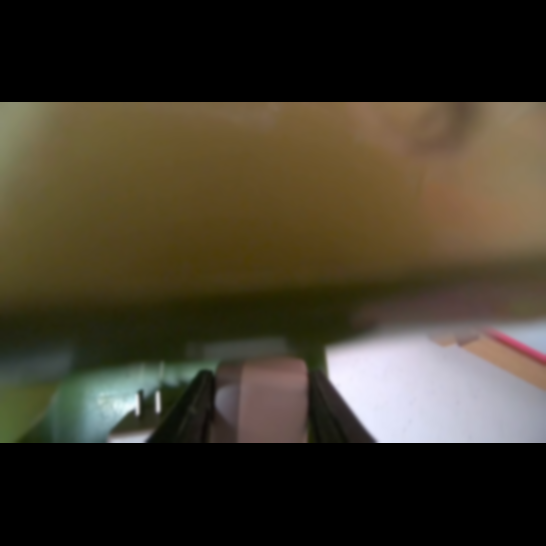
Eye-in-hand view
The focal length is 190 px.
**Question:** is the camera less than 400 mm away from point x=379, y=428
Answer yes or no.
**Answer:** Yes.

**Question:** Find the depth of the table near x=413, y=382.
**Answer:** The distance between the lens and the table near x=413, y=382 is 223 mm.

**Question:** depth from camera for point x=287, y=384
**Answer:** Seen from the camera, point x=287, y=384 lies at a depth of 78 mm.

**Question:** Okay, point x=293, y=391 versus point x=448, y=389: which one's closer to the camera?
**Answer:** Weighing point x=293, y=391 against point x=448, y=389 for camera distance, the nearer is point x=293, y=391.

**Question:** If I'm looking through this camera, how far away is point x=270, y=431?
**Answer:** The camera sees point x=270, y=431 at a depth of 76 mm.

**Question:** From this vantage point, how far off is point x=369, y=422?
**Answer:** Along the camera's viewing axis, point x=369, y=422 is 210 mm out.

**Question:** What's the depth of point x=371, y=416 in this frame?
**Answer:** The depth of point x=371, y=416 is 212 mm.

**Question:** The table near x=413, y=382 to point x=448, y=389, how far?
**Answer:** The table near x=413, y=382 and point x=448, y=389 sit about 42 mm from each other.

